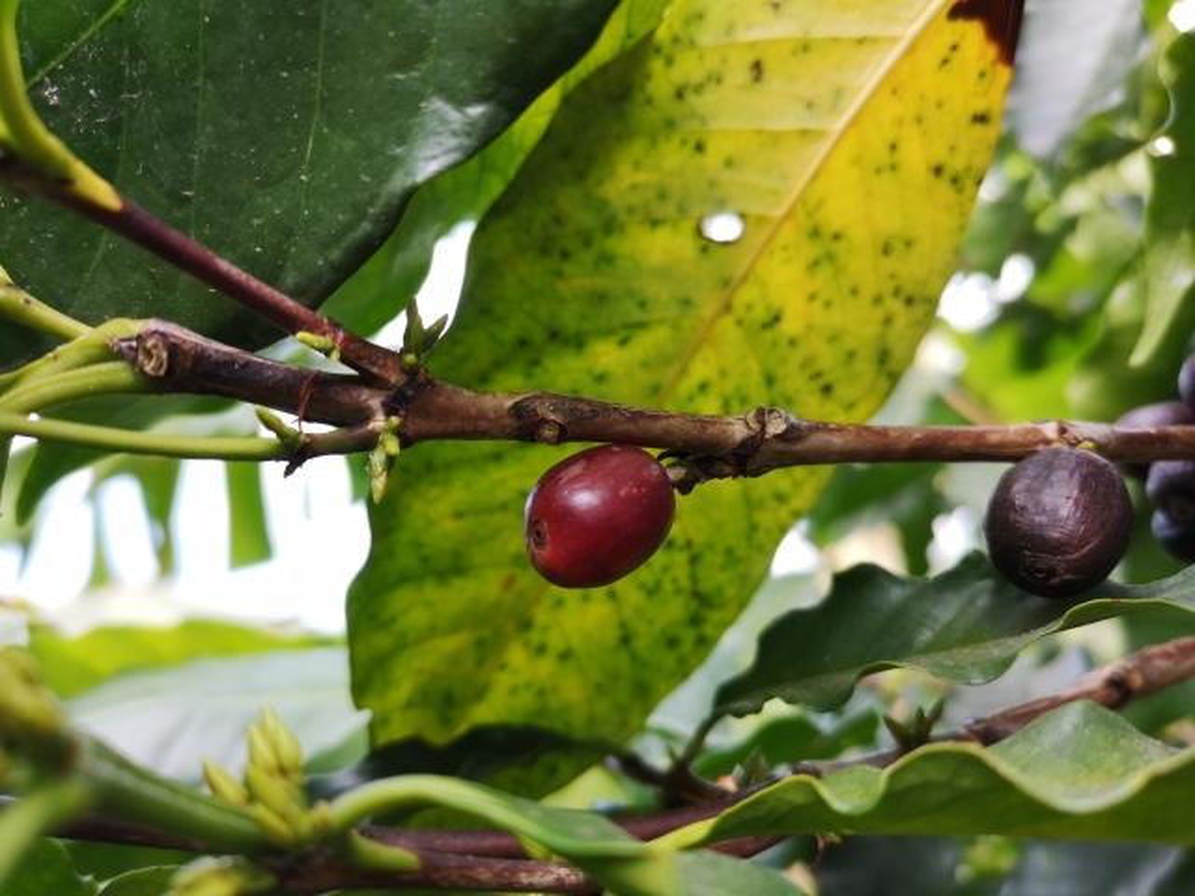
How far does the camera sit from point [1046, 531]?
Roughly 17.0 centimeters.

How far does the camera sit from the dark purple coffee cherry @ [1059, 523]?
Roughly 16.9 centimeters.

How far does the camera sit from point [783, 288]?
Roughly 20.1 centimeters.

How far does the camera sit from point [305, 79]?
Roughly 17.1 centimeters.

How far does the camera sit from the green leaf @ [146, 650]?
Roughly 31.4 centimeters.

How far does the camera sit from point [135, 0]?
Roughly 16.7 centimeters.

